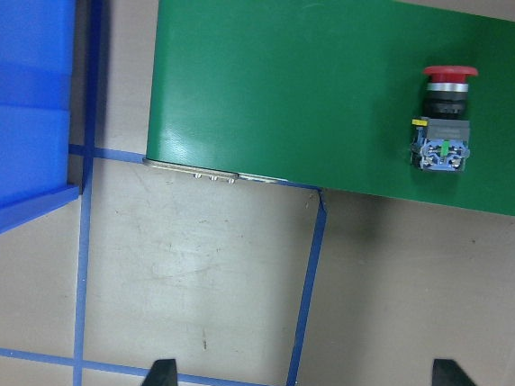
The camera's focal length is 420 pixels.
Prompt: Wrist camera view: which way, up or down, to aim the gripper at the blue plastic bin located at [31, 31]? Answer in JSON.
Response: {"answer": "up"}

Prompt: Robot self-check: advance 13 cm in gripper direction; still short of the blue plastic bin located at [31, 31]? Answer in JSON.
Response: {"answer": true}

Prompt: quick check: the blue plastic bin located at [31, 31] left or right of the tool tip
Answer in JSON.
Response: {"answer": "left"}

